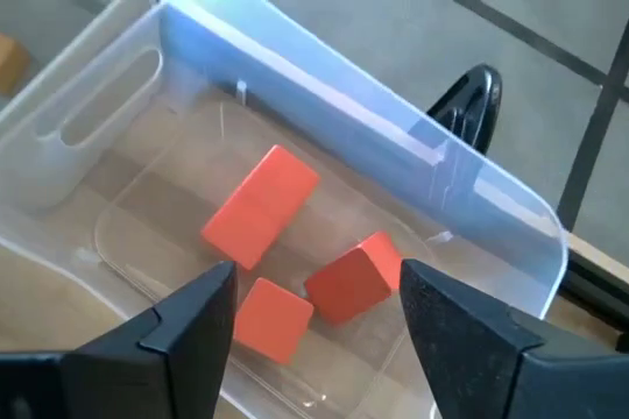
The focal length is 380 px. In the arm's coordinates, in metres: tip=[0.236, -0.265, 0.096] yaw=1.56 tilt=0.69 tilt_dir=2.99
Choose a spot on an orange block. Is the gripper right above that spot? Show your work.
Orange block: at (241, 231)
Going straight down, the gripper lands at: (293, 297)
Gap right in the image ≈ -0.025 m
Gap up in the image ≈ 0.030 m
Image right, in the arm's axes = (cos(yaw), sin(yaw)) = (cos(1.56), sin(1.56)) = (0.011, 1.000)
Image up, in the arm's axes = (-sin(yaw), cos(yaw)) = (-1.000, 0.011)
Move = gap right × image right + gap up × image up = -0.025 × (0.011, 1.000) + 0.030 × (-1.000, 0.011) = (-0.030, -0.025) m
New position = tip + move = (0.236, -0.265) + (-0.030, -0.025) = (0.206, -0.290) m
Length of the move = √((-0.030)² + (-0.025)²) = 0.039 m
Lined up (within 0.02 m)? 0.039 ≥ 0.02, so no
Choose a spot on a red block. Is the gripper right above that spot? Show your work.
Red block: at (275, 313)
Going straight down, the gripper lands at: (293, 297)
Gap right in the image ≈ -0.008 m
Gap up in the image ≈ -0.008 m
Image right, in the arm's axes = (cos(yaw), sin(yaw)) = (cos(1.56), sin(1.56)) = (0.011, 1.000)
Image up, in the arm's axes = (-sin(yaw), cos(yaw)) = (-1.000, 0.011)
Move = gap right × image right + gap up × image up = -0.008 × (0.011, 1.000) + (-0.008) × (-1.000, 0.011) = (0.008, -0.008) m
New position = tip + move = (0.236, -0.265) + (0.008, -0.008) = (0.244, -0.273) m
Length of the move = √(0.008² + (-0.008)²) = 0.011 m
Lined up (within 0.02 m)? 0.011 < 0.02, so yes
